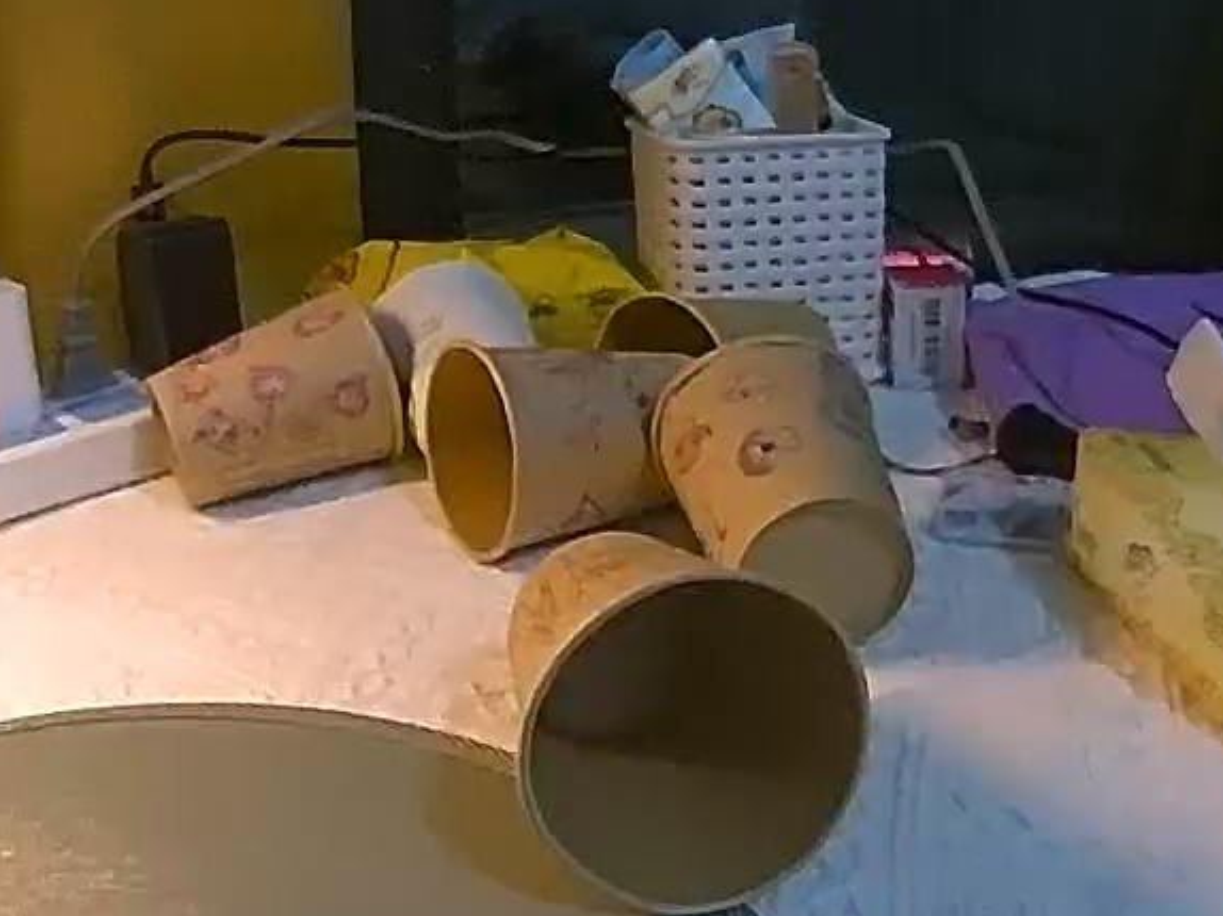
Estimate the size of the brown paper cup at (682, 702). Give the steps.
Actual size ≈ 7.0 cm
Opposite edges: (607, 892), (733, 573)
Size in pixels = √((733 − 607)² + (892 − 573)²) = 343 px
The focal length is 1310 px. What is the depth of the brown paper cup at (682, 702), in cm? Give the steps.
Distance from the camera = focal length × actual size ÷ size in pixels = 1310 × 7.0 ÷ 343 = 26.7 cm
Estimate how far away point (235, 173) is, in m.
0.520
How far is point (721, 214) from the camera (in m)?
0.520
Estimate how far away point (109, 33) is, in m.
0.472
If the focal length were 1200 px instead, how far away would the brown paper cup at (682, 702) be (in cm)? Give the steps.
Distance from the camera = focal length × actual size ÷ size in pixels = 1200 × 7.0 ÷ 343 = 24.5 cm
